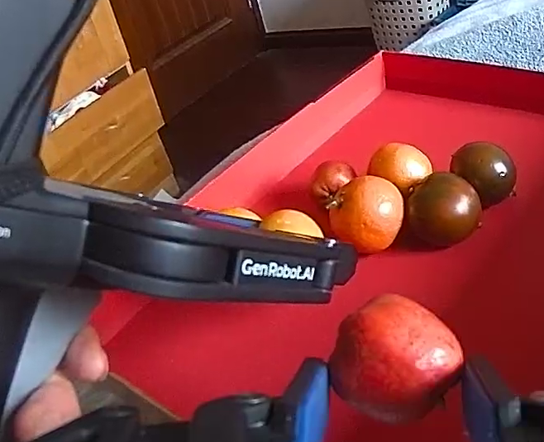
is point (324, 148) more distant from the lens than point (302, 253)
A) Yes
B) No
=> A
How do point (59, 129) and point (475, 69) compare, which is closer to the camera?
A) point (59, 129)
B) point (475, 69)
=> B
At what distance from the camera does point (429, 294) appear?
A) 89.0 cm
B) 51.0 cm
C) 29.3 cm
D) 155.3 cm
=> C
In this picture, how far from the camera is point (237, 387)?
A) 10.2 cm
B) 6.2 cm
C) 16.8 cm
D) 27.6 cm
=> D
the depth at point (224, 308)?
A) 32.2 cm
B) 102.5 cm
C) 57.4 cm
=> A
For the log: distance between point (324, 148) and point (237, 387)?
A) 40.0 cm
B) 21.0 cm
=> B
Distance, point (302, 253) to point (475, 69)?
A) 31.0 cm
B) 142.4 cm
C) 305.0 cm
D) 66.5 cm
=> A
